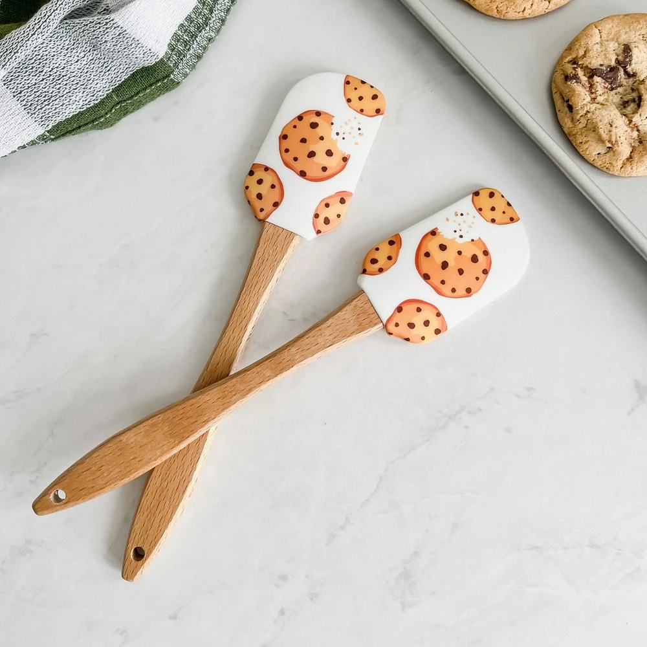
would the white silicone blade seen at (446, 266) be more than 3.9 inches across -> no
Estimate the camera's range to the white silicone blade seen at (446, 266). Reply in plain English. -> Roughly 13.8 inches.
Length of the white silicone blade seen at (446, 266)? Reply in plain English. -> It's 2.6 inches long.
